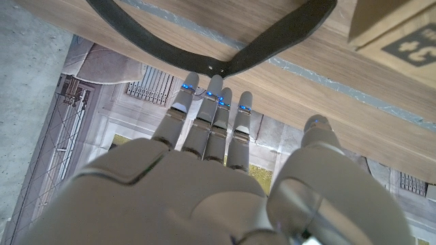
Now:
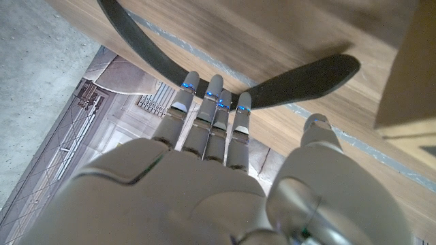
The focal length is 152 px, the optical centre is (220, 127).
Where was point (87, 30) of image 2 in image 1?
[55, 18]
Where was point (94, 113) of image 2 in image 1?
[83, 108]
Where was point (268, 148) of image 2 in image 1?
[262, 115]
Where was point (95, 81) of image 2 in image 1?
[76, 75]
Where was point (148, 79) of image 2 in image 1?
[132, 64]
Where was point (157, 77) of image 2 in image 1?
[141, 60]
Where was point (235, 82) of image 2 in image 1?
[224, 48]
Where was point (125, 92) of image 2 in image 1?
[110, 82]
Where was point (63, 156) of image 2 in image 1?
[61, 156]
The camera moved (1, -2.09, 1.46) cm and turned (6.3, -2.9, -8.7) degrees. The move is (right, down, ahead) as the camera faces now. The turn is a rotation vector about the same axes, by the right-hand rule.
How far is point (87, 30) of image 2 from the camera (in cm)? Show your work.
Same point in image 1: (55, 18)
Lens distortion: small, but non-square pixels can throw off triangulation
Estimated depth ~ 44.1 cm
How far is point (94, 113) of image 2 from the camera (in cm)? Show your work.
Same point in image 1: (83, 108)
Lens distortion: small
Without the rotation = (83, 108) rotated by (-6.3, 2.9, 8.7) degrees = (101, 106)
Parallax in x = 101 - 94 = 7 px, too small to triangulate
Estimated depth ~ 49.1 cm
